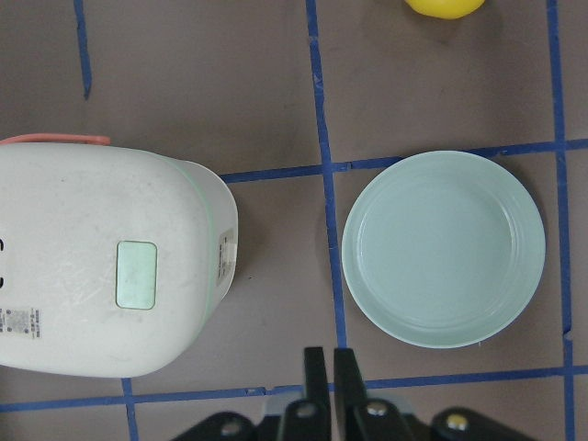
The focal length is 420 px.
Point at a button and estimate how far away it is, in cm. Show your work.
Pixel: (135, 256)
Endpoints: (135, 308), (137, 241)
Span in pixels = √((137 − 135)² + (308 − 241)²) = 67 px
True span ≈ 4.4 cm
Distance from the camera = focal length × true span ÷ span in pixels = 420 × 4.4 ÷ 67 = 27.6 cm
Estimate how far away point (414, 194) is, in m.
0.44
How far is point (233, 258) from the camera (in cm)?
40.5
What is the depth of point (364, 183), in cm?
45.1
